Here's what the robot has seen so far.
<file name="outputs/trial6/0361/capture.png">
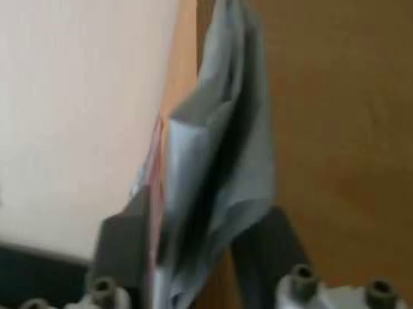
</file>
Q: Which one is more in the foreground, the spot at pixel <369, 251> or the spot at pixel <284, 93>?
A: the spot at pixel <369, 251>
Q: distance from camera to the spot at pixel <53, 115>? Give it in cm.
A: approximately 41.4cm
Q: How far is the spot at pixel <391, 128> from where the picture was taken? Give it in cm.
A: approximately 21.5cm
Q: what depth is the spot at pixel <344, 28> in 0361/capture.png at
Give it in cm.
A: approximately 26.0cm
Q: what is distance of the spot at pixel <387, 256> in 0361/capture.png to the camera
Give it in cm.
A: approximately 16.5cm
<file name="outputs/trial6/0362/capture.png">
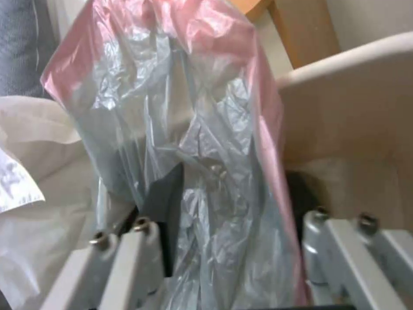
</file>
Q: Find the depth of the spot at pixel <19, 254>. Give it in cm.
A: approximately 35.8cm
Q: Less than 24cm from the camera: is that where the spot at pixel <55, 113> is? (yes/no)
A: no
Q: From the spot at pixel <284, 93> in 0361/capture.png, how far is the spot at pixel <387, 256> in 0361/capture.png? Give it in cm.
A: approximately 7.8cm
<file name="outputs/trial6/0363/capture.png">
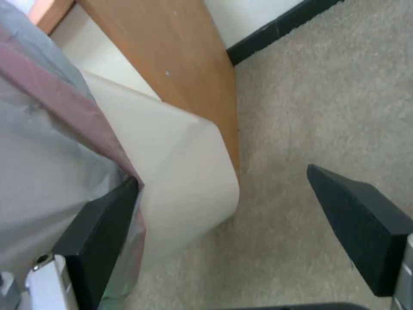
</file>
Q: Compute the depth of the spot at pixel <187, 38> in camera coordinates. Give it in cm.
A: approximately 43.6cm
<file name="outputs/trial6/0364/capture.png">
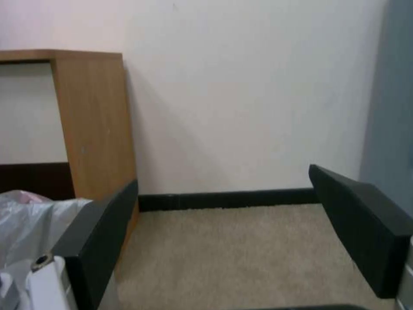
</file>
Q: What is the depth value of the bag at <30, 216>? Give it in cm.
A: approximately 28.9cm
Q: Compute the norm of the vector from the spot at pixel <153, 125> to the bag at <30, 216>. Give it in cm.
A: approximately 47.5cm
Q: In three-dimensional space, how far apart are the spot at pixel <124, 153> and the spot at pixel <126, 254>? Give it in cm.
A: approximately 23.4cm
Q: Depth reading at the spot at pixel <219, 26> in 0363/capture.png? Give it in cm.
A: approximately 60.9cm
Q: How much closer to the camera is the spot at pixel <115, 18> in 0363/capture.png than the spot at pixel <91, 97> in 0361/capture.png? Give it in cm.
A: 14.2cm
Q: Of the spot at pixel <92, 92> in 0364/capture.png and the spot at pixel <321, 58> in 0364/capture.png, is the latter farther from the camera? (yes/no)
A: yes
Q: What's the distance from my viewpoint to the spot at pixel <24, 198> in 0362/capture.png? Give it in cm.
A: approximately 33.8cm
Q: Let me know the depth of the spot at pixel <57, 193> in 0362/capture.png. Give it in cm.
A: approximately 39.1cm
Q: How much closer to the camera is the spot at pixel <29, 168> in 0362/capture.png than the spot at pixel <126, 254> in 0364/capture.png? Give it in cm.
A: 30.3cm
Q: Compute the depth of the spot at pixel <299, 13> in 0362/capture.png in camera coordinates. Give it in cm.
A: approximately 34.0cm
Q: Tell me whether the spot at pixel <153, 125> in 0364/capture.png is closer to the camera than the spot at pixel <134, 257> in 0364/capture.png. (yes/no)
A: no
